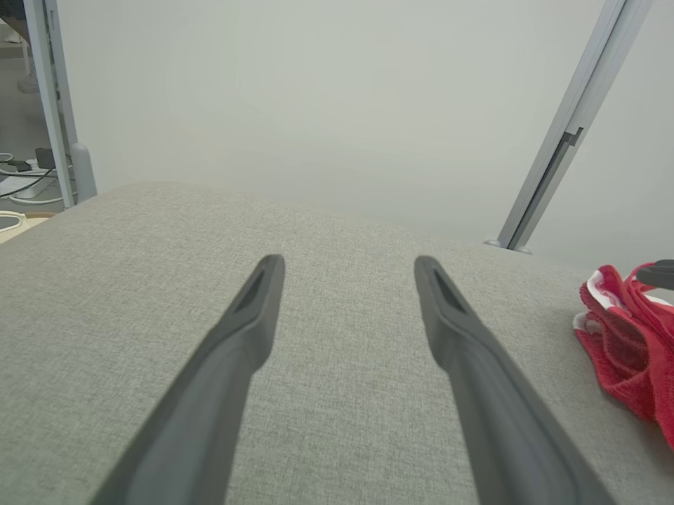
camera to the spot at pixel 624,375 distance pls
~24.7 centimetres
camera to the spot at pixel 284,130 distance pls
~70.6 centimetres
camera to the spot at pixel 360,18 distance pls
~57.7 centimetres
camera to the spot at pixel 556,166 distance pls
~64.1 centimetres
